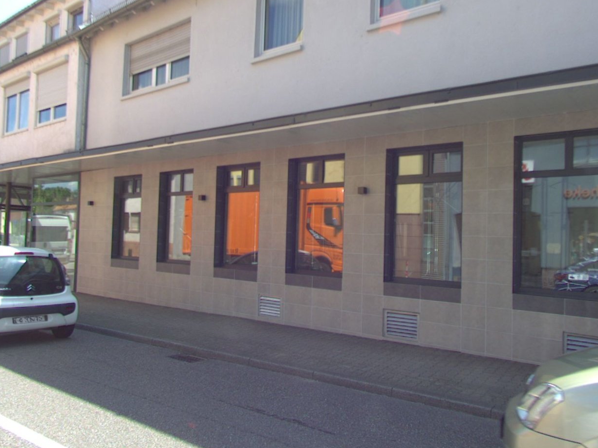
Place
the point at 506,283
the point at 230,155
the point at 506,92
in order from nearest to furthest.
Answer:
1. the point at 506,92
2. the point at 506,283
3. the point at 230,155

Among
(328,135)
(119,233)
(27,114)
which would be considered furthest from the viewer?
(27,114)

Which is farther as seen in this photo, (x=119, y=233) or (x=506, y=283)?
(x=119, y=233)

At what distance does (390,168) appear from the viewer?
7.44 meters

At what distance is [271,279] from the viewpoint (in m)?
8.73

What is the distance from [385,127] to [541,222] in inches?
97.8

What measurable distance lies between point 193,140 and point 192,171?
2104 mm

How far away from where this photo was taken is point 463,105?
260 inches

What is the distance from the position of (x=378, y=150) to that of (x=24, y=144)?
12030 millimetres

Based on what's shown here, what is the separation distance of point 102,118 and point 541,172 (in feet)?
34.0

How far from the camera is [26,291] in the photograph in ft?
21.0

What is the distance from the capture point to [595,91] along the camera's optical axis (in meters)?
5.76

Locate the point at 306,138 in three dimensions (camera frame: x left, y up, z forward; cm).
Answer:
(-11, 137, 801)

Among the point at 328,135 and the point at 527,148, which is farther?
the point at 328,135

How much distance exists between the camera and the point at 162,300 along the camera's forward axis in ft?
34.6

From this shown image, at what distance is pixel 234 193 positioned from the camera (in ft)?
31.5

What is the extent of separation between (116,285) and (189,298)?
2.74 meters

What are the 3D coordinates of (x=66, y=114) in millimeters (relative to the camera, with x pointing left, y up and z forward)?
(7574, 3473, 15626)

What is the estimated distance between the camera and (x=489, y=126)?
6.53m

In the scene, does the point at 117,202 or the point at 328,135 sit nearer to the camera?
the point at 328,135

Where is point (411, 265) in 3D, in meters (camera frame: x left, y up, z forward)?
(-1.74, -0.62, 7.60)

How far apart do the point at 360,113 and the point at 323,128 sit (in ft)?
4.09

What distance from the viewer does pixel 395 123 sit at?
7083mm
